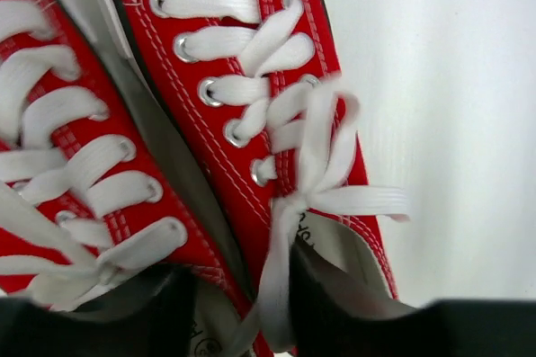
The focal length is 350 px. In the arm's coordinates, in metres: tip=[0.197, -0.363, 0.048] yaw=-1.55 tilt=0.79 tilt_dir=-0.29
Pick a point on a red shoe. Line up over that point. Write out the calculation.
Red shoe: at (71, 208)
Where the gripper would land: (241, 243)
Gap right in the picture ≈ -0.060 m
Gap up in the picture ≈ 0.022 m
Picture right, in the arm's axes = (cos(yaw), sin(yaw)) = (cos(-1.55), sin(-1.55)) = (0.021, -1.000)
Picture up, in the arm's axes = (-sin(yaw), cos(yaw)) = (1.000, 0.021)
Move = gap right × picture right + gap up × picture up = -0.060 × (0.021, -1.000) + 0.022 × (1.000, 0.021) = (0.021, 0.060) m
New position = tip + move = (0.197, -0.363) + (0.021, 0.060) = (0.218, -0.303) m
Length of the move = √(0.021² + 0.060²) = 0.064 m
Lined up already (within 0.02 m)? 0.064 ≥ 0.02, so no
